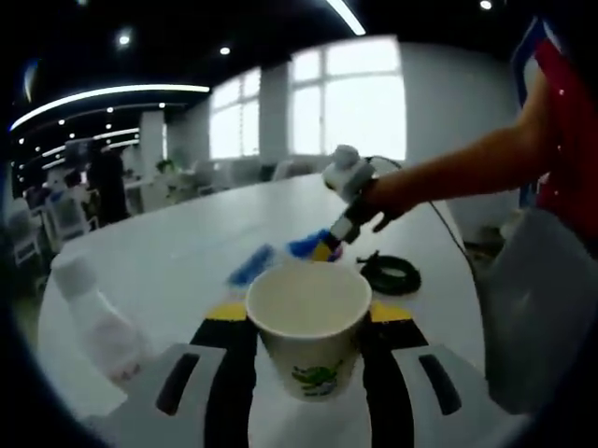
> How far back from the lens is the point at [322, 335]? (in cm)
Roughly 7.0 cm
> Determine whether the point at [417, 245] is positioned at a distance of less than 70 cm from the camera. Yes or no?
Yes
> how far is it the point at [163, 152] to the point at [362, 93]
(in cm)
Roughly 507.2 cm
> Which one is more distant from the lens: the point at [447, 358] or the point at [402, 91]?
The point at [402, 91]
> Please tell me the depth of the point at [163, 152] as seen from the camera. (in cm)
Roughly 418.2 cm
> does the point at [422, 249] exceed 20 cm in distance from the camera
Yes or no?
Yes
